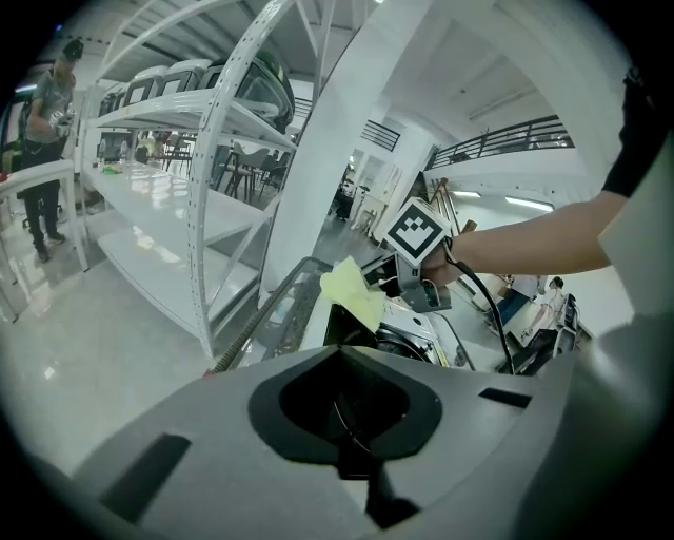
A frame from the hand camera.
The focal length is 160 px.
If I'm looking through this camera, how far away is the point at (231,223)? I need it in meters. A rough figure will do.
0.60 m
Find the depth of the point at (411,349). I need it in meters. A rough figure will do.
0.23 m
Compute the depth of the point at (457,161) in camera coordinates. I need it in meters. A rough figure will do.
3.47 m
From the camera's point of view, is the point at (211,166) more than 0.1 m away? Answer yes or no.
yes
